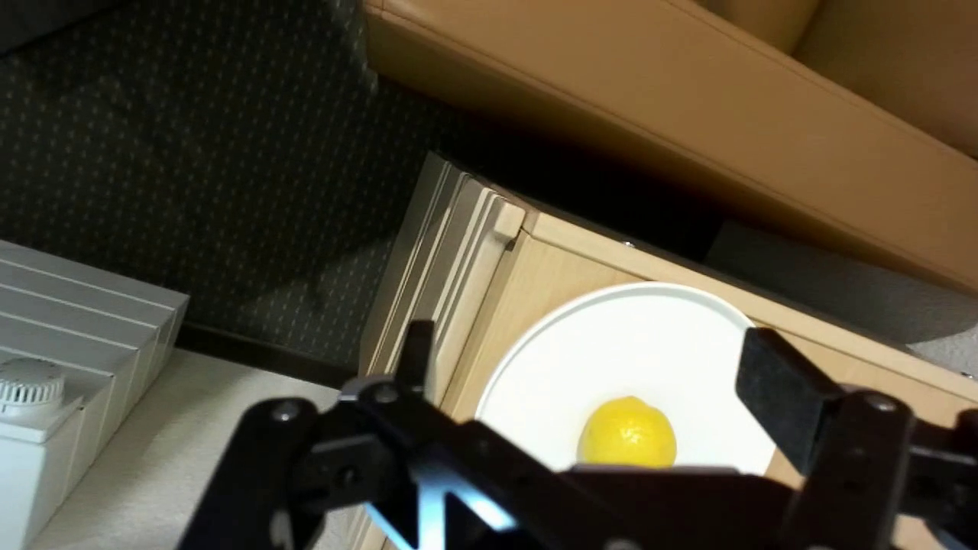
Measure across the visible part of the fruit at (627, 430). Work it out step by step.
Physical span ≈ 7.3 cm
Opposite edges: (584, 428), (674, 434)
Span in pixels = √((674 − 584)² + (434 − 428)²) = 90 px
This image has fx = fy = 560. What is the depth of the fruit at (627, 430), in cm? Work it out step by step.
Distance from the camera = focal length × physical span ÷ span in pixels = 560 × 7.3 ÷ 90 = 45.4 cm
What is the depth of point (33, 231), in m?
1.012
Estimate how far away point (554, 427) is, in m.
0.457
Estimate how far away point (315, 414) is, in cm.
10.9
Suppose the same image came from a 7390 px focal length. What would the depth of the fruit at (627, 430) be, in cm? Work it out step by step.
Distance from the camera = focal length × physical span ÷ span in pixels = 7390 × 7.3 ÷ 90 = 599.4 cm
